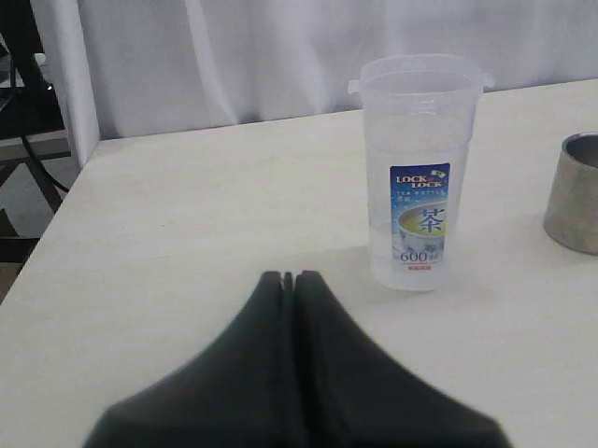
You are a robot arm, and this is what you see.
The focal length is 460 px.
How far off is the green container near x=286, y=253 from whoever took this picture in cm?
not found

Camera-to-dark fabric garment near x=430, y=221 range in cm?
no dark fabric garment in this image

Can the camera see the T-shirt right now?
no

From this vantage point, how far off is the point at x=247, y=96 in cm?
65.1

